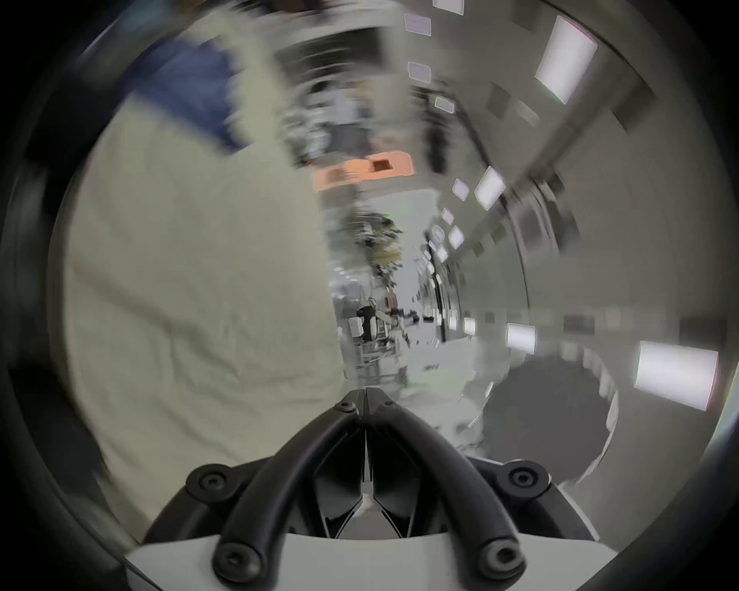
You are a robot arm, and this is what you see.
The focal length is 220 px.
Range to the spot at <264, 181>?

approximately 57.5 centimeters

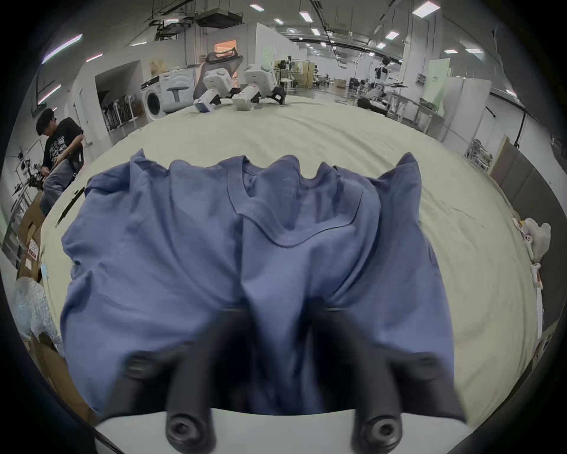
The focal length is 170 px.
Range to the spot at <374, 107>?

approximately 260.2 centimeters

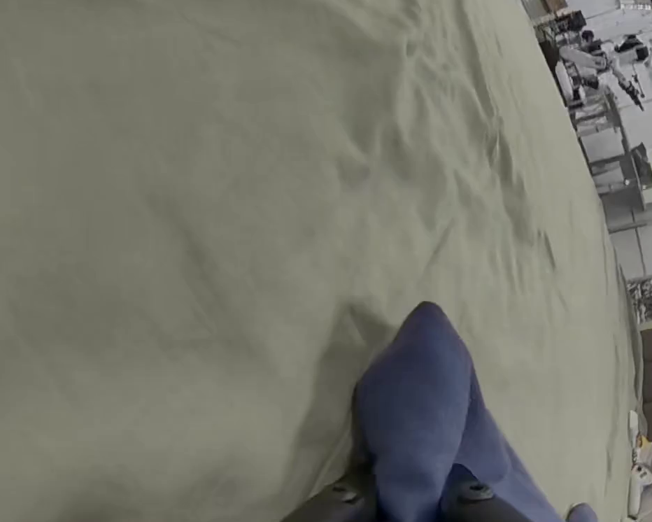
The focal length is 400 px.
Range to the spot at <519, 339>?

approximately 21.4 centimeters

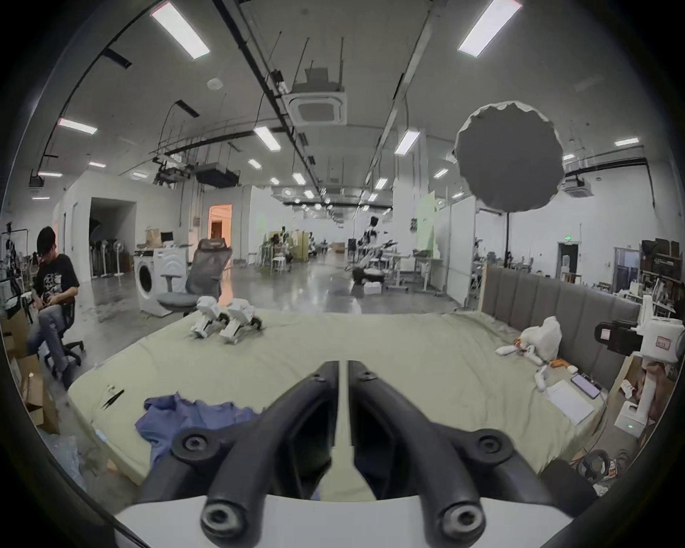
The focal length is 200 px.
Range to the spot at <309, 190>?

approximately 767.8 centimeters

